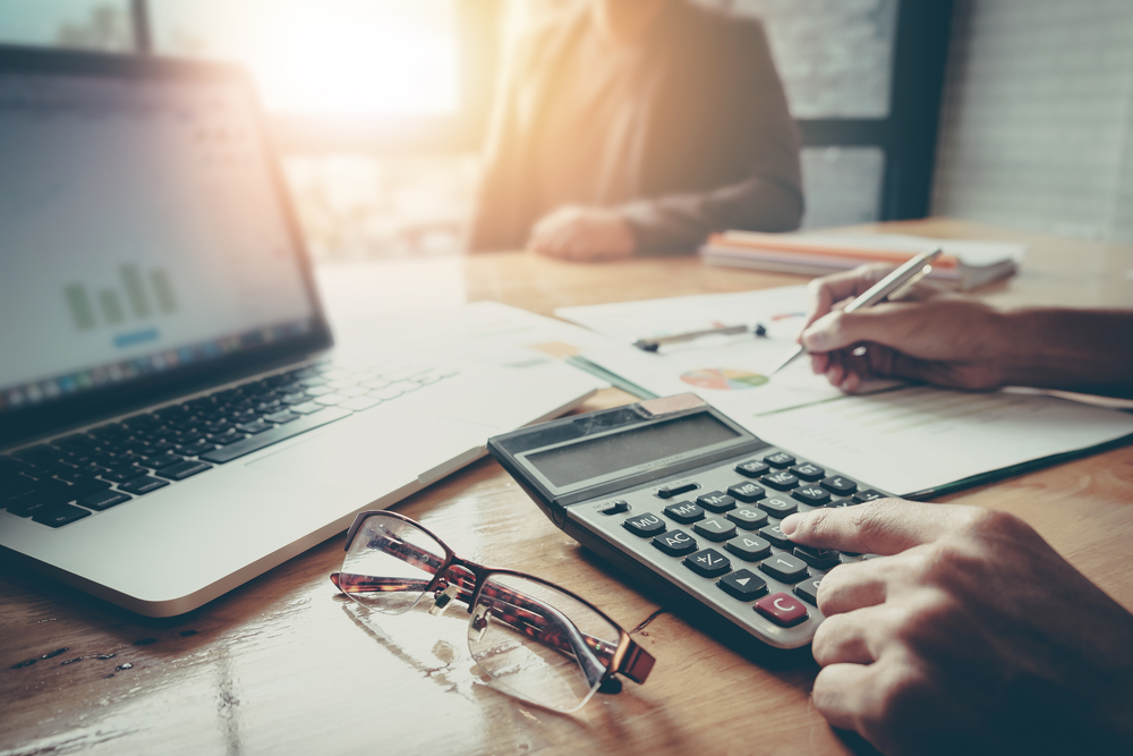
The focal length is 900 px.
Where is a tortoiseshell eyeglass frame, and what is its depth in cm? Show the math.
Position in the image: (505, 605)
Edges: (347, 533), (650, 669)
Size in pixels = sqrt((650 - 347)^2 + (669 - 533)^2) = 332 px
Actual size ≈ 11.7 cm
Distance from the camera = focal length * actual size / size in pixels = 900 * 11.7 / 332 = 31.7 cm
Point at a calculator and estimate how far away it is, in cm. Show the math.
Position in the image: (688, 507)
Edges: (497, 435), (868, 558)
Size in pixels = sqrt((868 - 497)^2 + (558 - 435)^2) = 391 px
Actual size ≈ 16.2 cm
Distance from the camera = focal length * actual size / size in pixels = 900 * 16.2 / 391 = 37.3 cm
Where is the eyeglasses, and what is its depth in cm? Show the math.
Position in the image: (496, 609)
Edges: (347, 541), (644, 681)
Size in pixels = sqrt((644 - 347)^2 + (681 - 541)^2) = 328 px
Actual size ≈ 11.8 cm
Distance from the camera = focal length * actual size / size in pixels = 900 * 11.8 / 328 = 32.4 cm
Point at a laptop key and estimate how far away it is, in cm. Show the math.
Position in the image: (274, 435)
Edges: (204, 460), (348, 409)
Size in pixels = sqrt((348 - 204)^2 + (460 - 409)^2) = 153 px
Actual size ≈ 7.7 cm
Distance from the camera = focal length * actual size / size in pixels = 900 * 7.7 / 153 = 45.3 cm
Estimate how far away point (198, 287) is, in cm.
55.4
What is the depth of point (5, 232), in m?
0.467
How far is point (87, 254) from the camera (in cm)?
50.0
